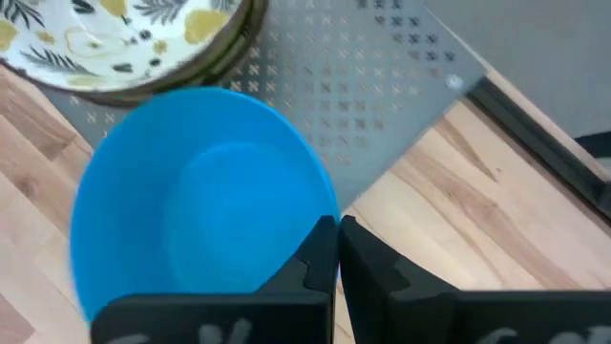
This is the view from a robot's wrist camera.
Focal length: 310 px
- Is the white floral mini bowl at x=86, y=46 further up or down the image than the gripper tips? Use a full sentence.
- In the image, the white floral mini bowl at x=86, y=46 appears further up.
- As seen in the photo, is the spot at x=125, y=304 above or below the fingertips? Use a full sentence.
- The spot at x=125, y=304 appears below the fingertips in the photo.
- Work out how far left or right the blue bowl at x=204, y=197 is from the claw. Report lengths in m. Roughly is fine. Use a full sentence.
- In the left-right direction, the blue bowl at x=204, y=197 is displaced from the claw by 0.06 m left.
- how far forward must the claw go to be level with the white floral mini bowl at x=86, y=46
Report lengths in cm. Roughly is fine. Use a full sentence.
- Along where the gripper points, the separation between its tips and the white floral mini bowl at x=86, y=46 is 6 cm.
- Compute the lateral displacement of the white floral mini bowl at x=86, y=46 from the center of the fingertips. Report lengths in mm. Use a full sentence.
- The TCP must translate sideways to align with the white floral mini bowl at x=86, y=46, by 115 mm left.
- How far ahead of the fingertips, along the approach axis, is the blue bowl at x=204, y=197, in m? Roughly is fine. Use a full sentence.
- The forward offset of the blue bowl at x=204, y=197 from the gripper's fingertips along the tool axis is 0.05 m.
